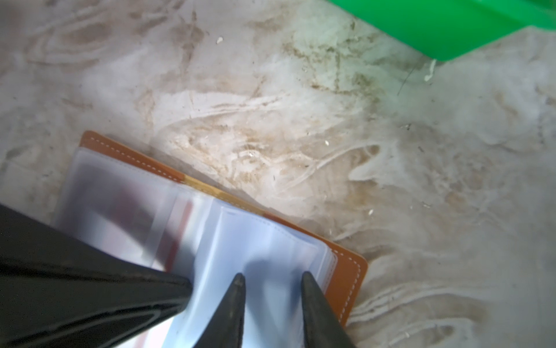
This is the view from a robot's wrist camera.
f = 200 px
The gap from the gripper tips to the green tray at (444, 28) is around 127mm.
